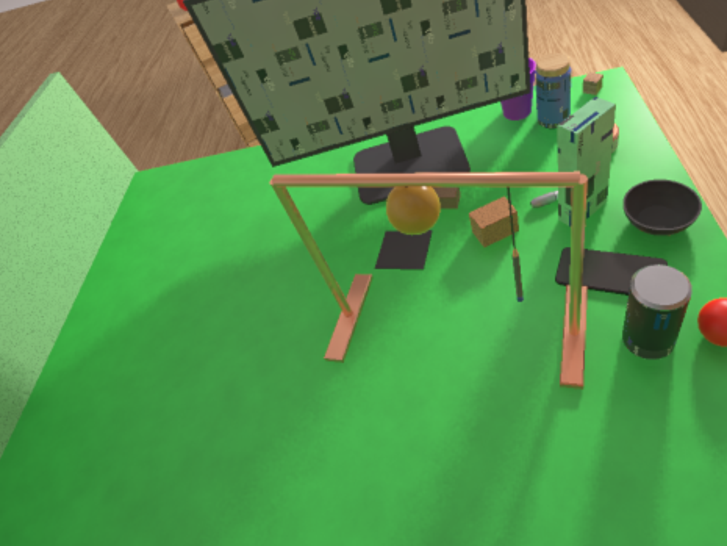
How far away from the viewer does point (x=512, y=369) sit? No need to be exact. -> about 69 cm
how far away is the jar located at (x=552, y=89) from the camera in this shot
No need to be exact. -> about 91 cm
For this image, determine the depth of the tile located at (x=404, y=251). No need to be exact. -> about 89 cm
Work out how far the box located at (x=587, y=154) is from the camera's viewpoint. No need to be exact. -> about 71 cm
Which one is closer up, point (x=674, y=332) or point (x=538, y=104)? -> point (x=674, y=332)
